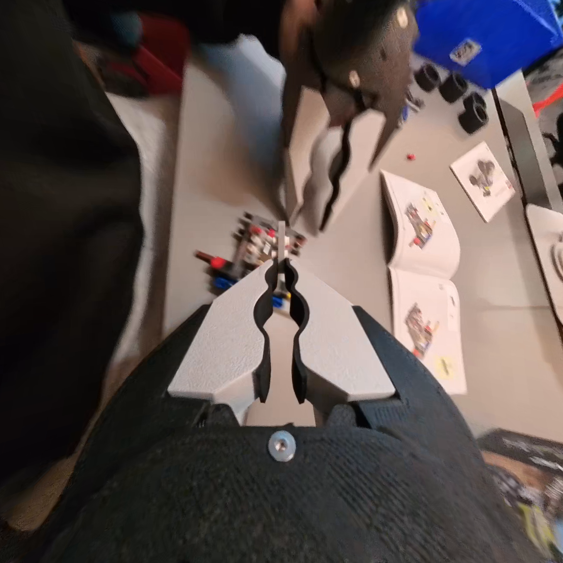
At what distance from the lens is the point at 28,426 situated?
13.5cm

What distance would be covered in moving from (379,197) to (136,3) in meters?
0.296

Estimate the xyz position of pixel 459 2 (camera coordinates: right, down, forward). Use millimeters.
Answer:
(254, -399, 338)

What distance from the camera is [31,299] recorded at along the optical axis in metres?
0.129

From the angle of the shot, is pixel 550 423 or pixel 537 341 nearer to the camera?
pixel 550 423

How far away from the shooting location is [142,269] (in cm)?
21.9

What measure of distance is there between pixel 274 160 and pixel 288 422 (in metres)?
0.246

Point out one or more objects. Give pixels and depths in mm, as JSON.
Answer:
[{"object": "model", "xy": [252, 252], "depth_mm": 196}, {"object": "blue box", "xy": [487, 37], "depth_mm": 384}]

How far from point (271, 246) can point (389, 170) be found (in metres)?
0.218

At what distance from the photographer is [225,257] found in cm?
20.2

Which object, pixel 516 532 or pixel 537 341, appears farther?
pixel 537 341

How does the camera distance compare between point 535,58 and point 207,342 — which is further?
point 535,58

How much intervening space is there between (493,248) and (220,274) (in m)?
0.417

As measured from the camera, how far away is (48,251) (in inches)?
5.21

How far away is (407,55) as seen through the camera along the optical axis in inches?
6.57

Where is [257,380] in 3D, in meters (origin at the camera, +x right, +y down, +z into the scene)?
(-0.007, 0.030, 0.071)

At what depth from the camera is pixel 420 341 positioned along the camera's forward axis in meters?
0.264

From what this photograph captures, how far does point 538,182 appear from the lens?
484 millimetres
